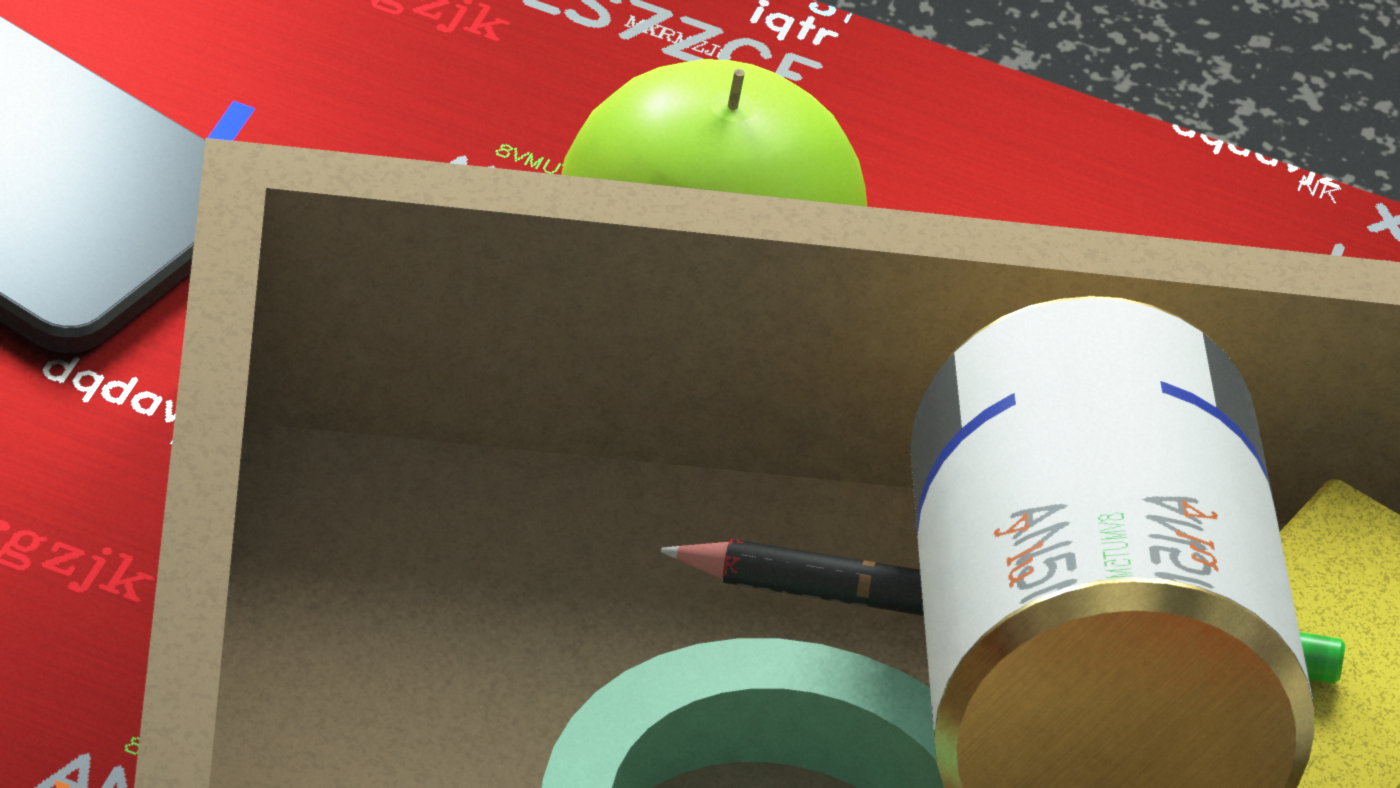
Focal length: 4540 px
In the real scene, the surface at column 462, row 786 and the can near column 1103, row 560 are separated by 162mm, point to point.
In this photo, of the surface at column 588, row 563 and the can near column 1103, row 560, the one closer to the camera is the can near column 1103, row 560.
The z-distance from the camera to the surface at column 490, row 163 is 1099mm.
